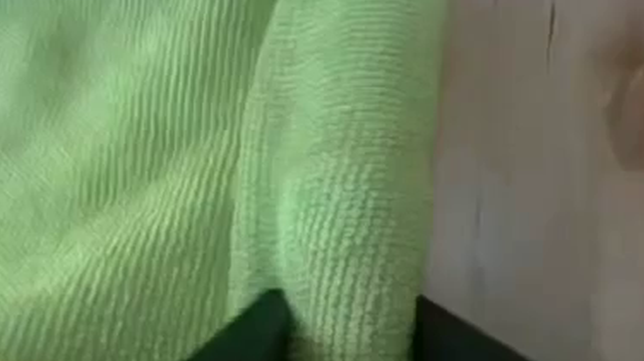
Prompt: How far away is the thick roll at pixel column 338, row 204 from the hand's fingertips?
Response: Roughly 26 mm

